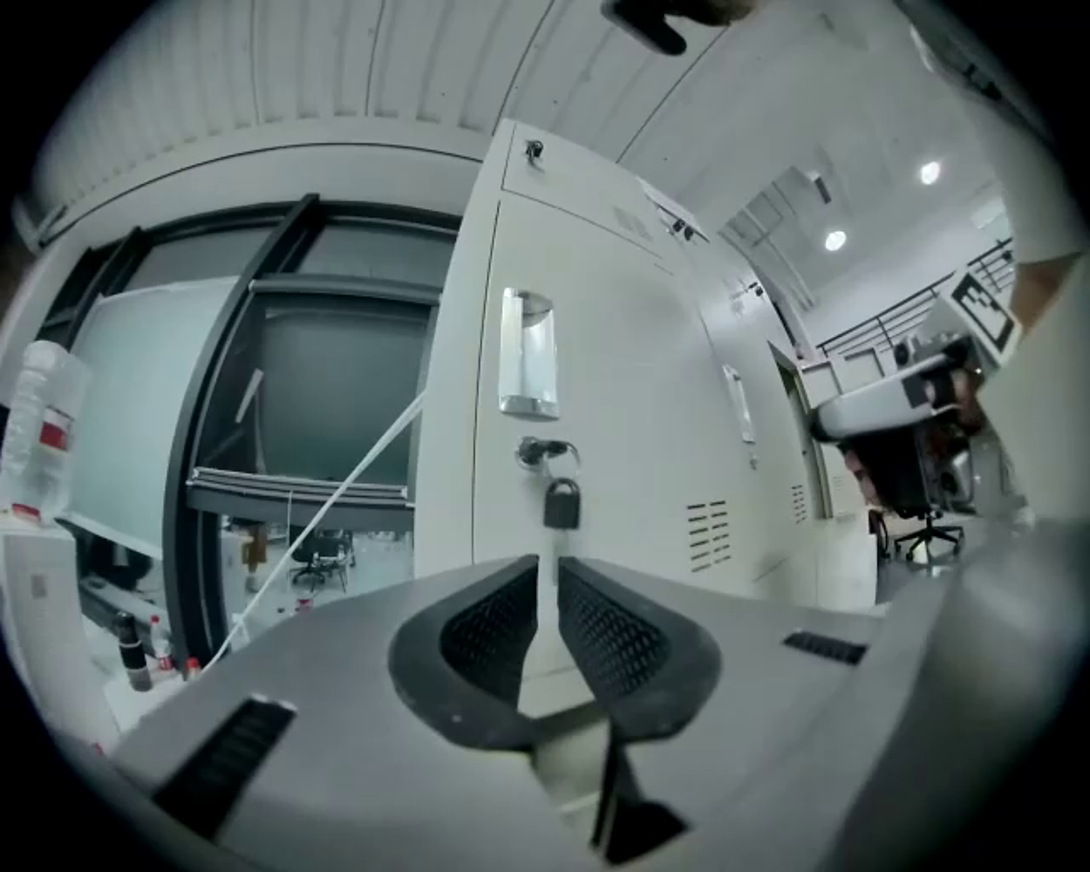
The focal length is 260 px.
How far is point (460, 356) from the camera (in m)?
0.155
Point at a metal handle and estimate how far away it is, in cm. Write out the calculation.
Location: (527, 355)
Endpoints: (499, 354), (556, 354)
Apparent size = 556 - 499 = 57 px
Real size ≈ 4.2 cm
Distance = focal length × real size / apparent size = 260 × 4.2 / 57 = 19.2 cm
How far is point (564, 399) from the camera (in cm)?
17.9
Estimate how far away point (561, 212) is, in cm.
25.7
